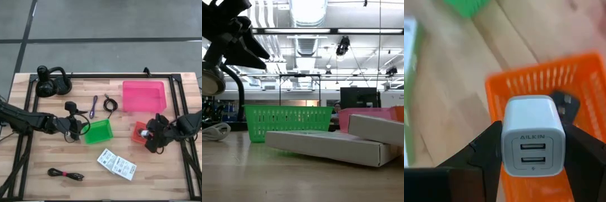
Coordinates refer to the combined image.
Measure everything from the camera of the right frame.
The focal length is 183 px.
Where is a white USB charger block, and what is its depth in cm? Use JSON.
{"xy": [533, 135], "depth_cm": 8.6}
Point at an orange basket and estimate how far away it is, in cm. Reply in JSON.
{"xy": [602, 106], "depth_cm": 17.3}
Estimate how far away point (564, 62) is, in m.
0.169
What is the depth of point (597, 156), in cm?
6.7
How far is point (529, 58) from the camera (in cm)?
23.5
